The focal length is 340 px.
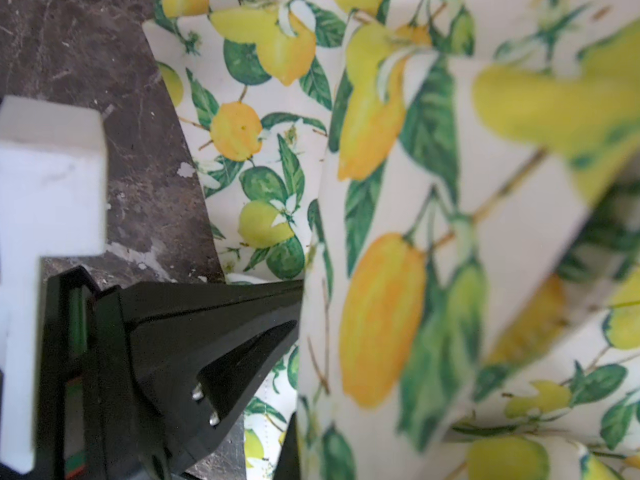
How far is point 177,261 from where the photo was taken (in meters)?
0.198

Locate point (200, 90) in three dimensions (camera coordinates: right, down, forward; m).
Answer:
(-0.054, -0.063, 0.155)

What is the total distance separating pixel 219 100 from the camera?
6.05 inches

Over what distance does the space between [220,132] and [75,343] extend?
0.099m

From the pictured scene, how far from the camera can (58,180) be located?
0.073m

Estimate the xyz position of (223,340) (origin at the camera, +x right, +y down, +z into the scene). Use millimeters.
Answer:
(-37, 36, 132)

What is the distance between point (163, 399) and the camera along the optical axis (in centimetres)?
11.9

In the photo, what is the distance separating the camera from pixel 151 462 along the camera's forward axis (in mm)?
101

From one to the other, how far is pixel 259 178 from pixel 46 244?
0.307 ft

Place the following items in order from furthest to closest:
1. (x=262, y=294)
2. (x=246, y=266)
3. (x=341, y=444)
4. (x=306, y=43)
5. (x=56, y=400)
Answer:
(x=246, y=266), (x=262, y=294), (x=306, y=43), (x=56, y=400), (x=341, y=444)

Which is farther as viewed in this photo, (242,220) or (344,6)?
(242,220)

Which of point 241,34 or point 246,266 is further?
point 246,266

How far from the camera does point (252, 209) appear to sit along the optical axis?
0.550 feet

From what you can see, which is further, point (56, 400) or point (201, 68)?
point (201, 68)

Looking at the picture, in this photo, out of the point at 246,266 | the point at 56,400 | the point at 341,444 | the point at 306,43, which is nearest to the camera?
the point at 341,444

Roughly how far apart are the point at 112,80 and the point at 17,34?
0.062 metres

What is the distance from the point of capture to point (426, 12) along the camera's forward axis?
0.339 ft

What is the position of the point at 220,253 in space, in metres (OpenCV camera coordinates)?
(-0.053, 0.007, 0.183)

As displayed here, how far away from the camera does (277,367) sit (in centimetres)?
19.0

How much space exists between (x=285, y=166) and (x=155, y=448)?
0.355 ft

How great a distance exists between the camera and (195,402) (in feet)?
0.434

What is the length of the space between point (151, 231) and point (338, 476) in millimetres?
172

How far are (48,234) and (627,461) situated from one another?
0.654 ft
